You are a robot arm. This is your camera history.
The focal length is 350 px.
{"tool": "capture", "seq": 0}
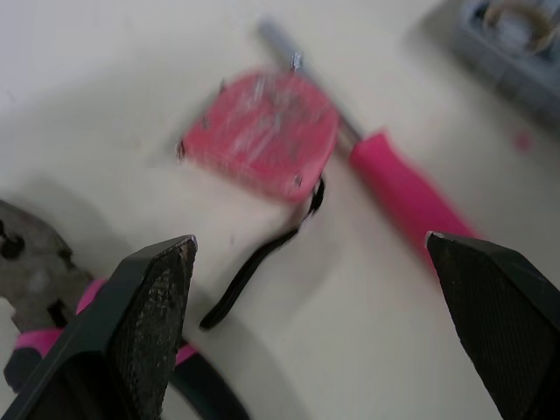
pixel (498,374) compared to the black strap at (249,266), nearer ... pixel (498,374)
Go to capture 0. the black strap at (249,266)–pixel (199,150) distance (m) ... 0.052
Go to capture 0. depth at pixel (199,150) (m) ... 0.144
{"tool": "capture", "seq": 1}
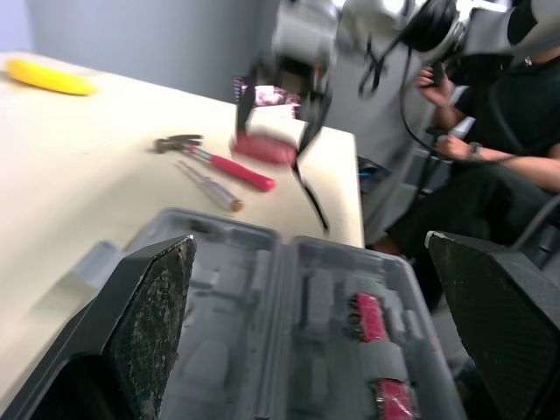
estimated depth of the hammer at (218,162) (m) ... 0.453
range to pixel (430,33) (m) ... 0.331
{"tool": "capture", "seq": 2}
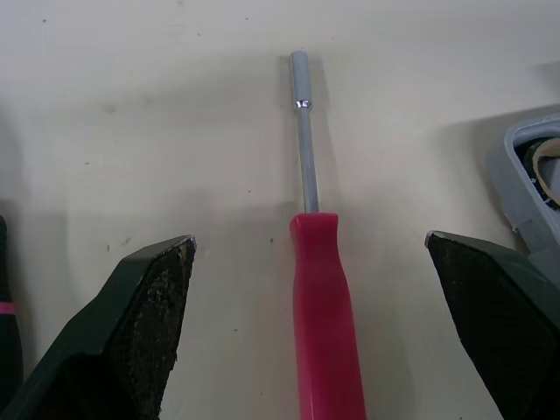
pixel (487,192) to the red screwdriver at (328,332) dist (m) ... 0.097
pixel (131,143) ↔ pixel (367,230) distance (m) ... 0.105
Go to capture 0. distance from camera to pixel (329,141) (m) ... 0.149
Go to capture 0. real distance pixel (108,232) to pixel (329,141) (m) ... 0.100
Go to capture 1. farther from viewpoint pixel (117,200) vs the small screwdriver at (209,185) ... small screwdriver at (209,185)
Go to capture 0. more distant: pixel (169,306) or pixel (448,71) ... pixel (448,71)
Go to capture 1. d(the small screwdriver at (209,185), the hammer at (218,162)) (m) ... 0.059
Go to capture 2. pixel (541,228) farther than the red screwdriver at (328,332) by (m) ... 0.023
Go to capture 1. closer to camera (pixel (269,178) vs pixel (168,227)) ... pixel (168,227)
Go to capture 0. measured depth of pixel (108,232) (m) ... 0.139
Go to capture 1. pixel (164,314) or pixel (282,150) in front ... pixel (164,314)
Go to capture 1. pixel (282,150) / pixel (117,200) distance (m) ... 0.176
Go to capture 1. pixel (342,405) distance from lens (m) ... 0.200
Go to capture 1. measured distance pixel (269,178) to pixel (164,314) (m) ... 0.363
